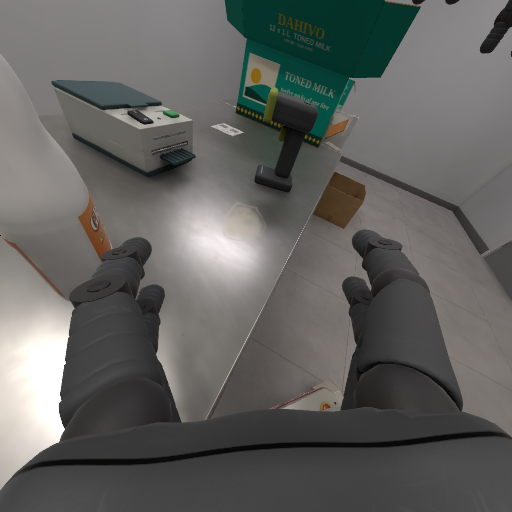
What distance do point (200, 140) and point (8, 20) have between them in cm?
155.7

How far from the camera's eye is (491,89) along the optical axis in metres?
2.445

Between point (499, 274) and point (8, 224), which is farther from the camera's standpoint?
point (499, 274)

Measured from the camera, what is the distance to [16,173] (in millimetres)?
106

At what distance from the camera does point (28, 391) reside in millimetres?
141

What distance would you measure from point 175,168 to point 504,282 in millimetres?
3322

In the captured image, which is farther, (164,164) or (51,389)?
(164,164)

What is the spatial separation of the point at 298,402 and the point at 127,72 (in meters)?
2.551

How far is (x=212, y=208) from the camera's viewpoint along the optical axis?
1.113 ft

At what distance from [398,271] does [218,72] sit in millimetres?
3404

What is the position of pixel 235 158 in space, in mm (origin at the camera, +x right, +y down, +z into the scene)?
(-54, -256, 503)

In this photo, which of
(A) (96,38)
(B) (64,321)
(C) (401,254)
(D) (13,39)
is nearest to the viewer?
(C) (401,254)

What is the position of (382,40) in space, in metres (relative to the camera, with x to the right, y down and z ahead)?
(0.337, -0.573, 0.510)

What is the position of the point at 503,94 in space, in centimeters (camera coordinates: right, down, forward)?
(313.9, -204.8, 243.0)

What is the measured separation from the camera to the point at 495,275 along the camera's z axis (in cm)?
217.9

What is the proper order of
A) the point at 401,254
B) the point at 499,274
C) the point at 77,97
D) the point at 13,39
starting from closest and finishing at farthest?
the point at 401,254
the point at 77,97
the point at 13,39
the point at 499,274

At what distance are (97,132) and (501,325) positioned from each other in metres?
2.826

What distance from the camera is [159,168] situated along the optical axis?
0.358m

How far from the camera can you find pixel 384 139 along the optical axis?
3.166 m

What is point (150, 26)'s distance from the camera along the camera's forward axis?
1577 millimetres

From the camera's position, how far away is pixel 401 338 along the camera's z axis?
4.7 cm

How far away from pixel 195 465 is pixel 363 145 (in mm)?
4269

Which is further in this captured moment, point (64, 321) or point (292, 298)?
point (292, 298)
